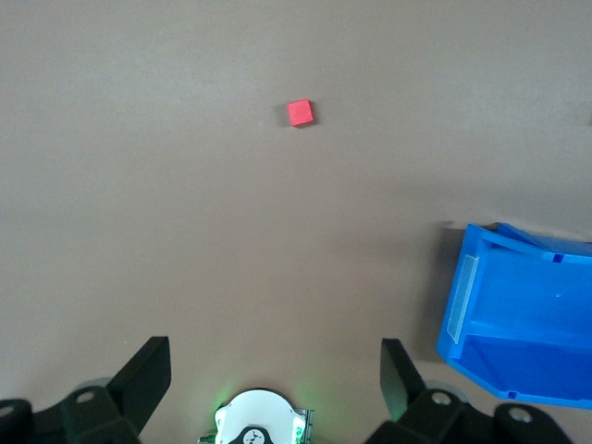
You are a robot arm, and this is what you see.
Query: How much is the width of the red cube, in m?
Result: 0.034
